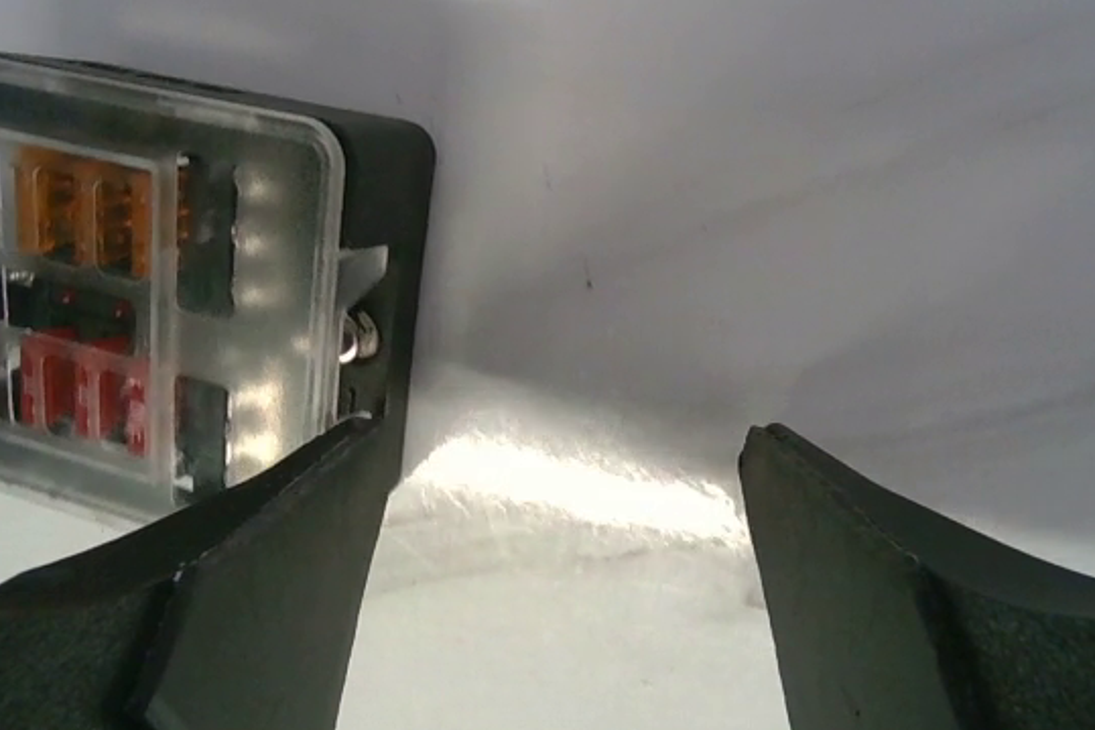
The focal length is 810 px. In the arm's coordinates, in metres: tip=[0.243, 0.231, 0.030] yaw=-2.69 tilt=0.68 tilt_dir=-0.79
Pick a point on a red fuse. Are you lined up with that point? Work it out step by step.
Red fuse: at (43, 358)
Spot straight below the gripper: (589, 389)
Error right in the image ≈ -0.097 m
Error up in the image ≈ 0.013 m
Image right, in the arm's axes = (cos(yaw), sin(yaw)) = (cos(-2.69), sin(-2.69)) = (-0.900, -0.436)
Image up, in the arm's axes = (-sin(yaw), cos(yaw)) = (0.436, -0.900)
Move = error right * image right + error up * image up = -0.097 * (-0.900, -0.436) + 0.013 * (0.436, -0.900) = (0.093, 0.031) m
Target = tip + move = (0.243, 0.231) + (0.093, 0.031) = (0.336, 0.262) m
Length of the move = sqrt(0.093^2 + 0.031^2) = 0.098 m
Lined up (within 0.02 m)? 0.098 >= 0.02, so no
